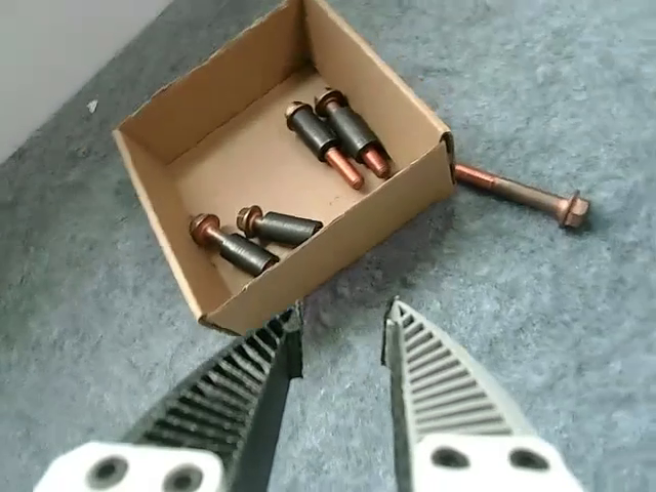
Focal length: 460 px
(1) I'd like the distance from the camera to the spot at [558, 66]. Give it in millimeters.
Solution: I'd say 275 millimeters.
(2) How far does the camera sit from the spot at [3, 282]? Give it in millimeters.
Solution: Somewhere near 359 millimeters.
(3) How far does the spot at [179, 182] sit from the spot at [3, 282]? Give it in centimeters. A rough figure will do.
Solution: It comes to 17 centimeters.
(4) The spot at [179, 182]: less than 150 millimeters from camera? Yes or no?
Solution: No.
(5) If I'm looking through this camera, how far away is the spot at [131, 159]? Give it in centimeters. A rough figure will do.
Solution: I'd estimate 29 centimeters.
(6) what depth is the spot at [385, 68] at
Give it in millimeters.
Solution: Estimated at 245 millimeters.
